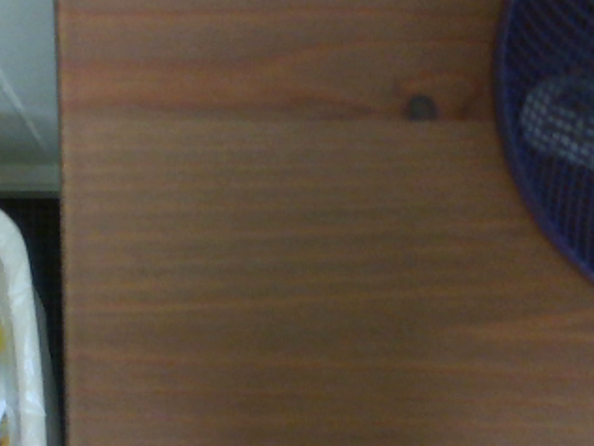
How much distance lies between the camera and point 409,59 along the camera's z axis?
264mm

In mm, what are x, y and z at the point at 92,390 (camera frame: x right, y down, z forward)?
(-45, 37, 249)

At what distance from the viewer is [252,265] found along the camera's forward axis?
25.6cm

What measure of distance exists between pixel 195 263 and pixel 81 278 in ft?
0.085

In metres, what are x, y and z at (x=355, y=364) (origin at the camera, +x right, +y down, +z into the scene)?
(0.013, 0.032, 0.258)

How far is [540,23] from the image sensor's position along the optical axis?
240mm

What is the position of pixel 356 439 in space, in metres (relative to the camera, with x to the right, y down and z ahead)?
(0.014, 0.049, 0.257)

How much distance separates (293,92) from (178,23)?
0.098 ft

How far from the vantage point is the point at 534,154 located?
248 millimetres

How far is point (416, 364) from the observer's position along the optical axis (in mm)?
260

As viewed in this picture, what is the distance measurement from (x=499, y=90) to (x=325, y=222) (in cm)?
4.8

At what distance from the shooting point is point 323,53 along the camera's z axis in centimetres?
26.2

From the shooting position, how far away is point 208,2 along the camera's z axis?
258 mm

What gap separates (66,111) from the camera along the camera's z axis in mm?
253

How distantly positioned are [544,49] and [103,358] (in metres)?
0.114

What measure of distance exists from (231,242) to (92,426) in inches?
2.03

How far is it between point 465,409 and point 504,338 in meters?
0.019

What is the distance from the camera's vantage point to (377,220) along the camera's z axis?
0.261 meters
